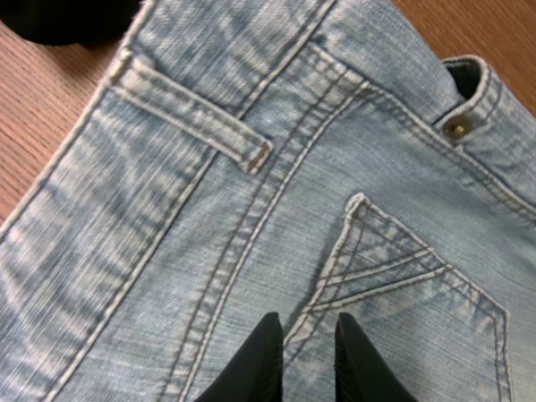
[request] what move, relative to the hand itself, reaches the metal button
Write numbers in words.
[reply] Right: seven centimetres, then up: three centimetres, then forward: ten centimetres.
